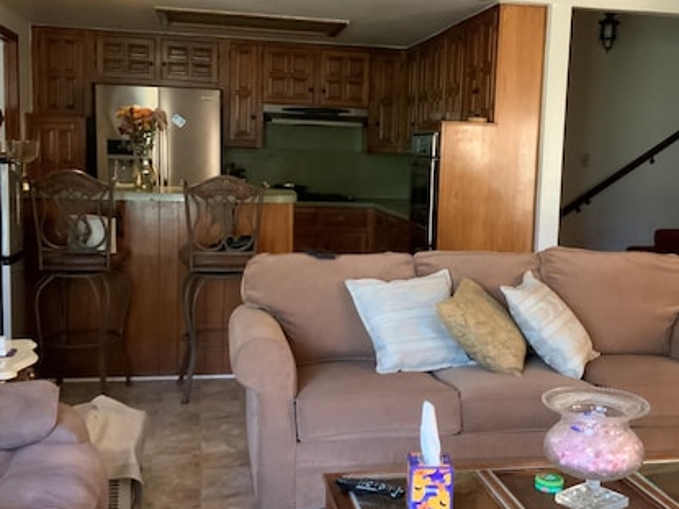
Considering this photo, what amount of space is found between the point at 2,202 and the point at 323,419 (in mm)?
1884

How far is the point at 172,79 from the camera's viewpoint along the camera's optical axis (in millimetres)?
6906

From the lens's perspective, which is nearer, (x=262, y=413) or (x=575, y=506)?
(x=575, y=506)

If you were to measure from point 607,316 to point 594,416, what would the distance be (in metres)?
1.51

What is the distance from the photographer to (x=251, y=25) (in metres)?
6.26

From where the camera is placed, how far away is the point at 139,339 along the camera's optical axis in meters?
4.73

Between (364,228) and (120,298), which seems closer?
(120,298)

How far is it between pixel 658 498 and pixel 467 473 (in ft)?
1.73

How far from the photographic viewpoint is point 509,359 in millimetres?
3119

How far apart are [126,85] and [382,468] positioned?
511 centimetres

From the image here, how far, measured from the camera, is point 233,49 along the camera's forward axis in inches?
273

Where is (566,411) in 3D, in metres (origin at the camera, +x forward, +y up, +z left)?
(2.18, -0.42, -0.61)

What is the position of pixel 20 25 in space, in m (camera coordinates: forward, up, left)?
(6.25, 1.67, 2.32)

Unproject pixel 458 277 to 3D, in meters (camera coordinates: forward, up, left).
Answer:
(3.52, -0.10, -0.51)

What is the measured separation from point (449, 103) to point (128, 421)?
138 inches

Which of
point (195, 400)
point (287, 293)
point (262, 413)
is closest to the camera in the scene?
point (262, 413)

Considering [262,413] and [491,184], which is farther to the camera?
[491,184]

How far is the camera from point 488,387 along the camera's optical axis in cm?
300

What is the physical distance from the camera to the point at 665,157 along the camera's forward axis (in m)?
7.01

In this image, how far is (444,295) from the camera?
3.35 metres

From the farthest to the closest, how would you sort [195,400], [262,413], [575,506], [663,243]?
1. [663,243]
2. [195,400]
3. [262,413]
4. [575,506]

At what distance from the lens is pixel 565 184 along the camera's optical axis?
7.09 meters

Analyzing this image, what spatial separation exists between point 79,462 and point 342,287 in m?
1.39
